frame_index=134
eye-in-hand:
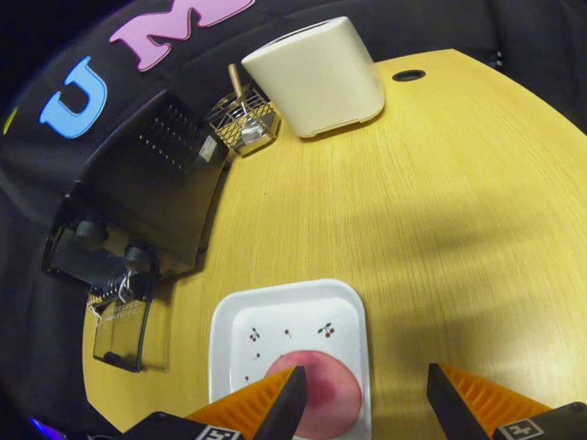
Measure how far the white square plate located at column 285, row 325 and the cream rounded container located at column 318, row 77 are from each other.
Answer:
29.4 centimetres
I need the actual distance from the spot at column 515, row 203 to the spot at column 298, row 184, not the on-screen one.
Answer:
22.7 centimetres
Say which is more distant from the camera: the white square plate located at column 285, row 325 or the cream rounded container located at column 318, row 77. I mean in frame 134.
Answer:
the cream rounded container
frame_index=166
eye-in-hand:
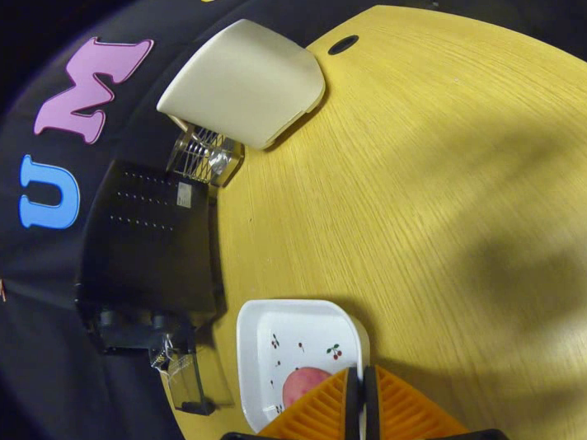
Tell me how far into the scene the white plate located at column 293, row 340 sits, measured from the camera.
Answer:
20.1 centimetres
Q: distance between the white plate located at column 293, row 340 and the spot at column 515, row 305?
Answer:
16.9 centimetres
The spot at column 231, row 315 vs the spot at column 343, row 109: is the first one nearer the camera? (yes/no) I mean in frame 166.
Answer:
no
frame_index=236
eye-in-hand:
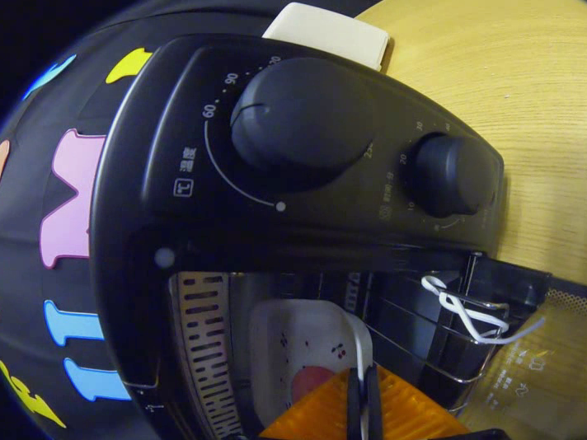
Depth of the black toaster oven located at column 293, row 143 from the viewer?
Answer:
5.8 centimetres
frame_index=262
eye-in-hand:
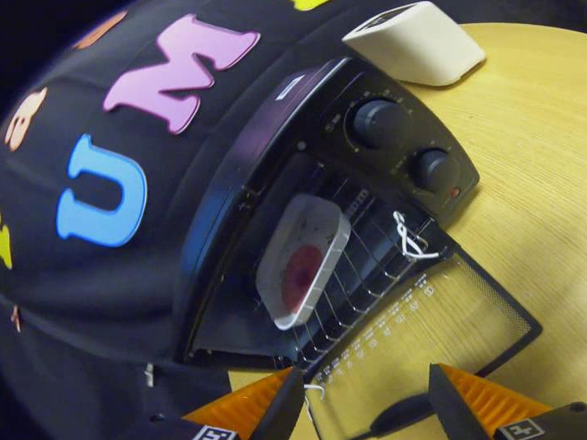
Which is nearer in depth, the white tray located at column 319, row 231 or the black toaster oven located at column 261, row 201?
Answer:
the black toaster oven
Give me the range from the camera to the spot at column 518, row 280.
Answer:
16.0 centimetres
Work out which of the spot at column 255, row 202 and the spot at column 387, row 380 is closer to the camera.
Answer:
the spot at column 255, row 202
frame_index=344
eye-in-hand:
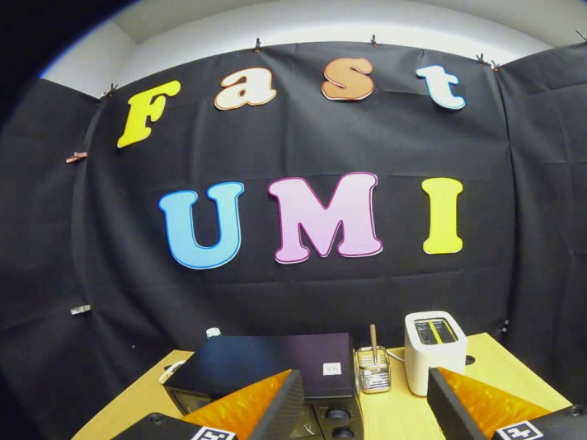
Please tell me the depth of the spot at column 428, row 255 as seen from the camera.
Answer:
91.1 centimetres
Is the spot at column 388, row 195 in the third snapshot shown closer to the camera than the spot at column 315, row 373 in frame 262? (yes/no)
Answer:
yes
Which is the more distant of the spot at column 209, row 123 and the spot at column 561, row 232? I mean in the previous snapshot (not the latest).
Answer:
the spot at column 209, row 123
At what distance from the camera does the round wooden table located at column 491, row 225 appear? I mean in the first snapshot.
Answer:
16.9 centimetres
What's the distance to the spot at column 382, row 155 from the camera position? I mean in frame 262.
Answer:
17.3 centimetres
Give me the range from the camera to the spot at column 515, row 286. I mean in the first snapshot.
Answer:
13.4 centimetres
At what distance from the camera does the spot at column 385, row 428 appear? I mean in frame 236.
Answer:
6.2 centimetres
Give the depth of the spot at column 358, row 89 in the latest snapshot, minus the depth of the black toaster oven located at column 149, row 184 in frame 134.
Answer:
72.3 centimetres
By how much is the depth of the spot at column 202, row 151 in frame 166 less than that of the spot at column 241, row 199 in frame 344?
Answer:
57.8 centimetres
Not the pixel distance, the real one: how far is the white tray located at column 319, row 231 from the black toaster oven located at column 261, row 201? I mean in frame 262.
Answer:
12.2 centimetres
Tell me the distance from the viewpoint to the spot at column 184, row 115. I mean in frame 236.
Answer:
6.1 centimetres
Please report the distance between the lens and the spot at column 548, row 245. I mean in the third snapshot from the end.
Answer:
10.6 centimetres
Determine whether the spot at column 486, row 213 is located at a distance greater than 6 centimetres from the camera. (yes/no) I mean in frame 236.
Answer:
yes
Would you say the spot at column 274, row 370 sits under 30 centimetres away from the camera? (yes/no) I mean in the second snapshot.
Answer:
yes
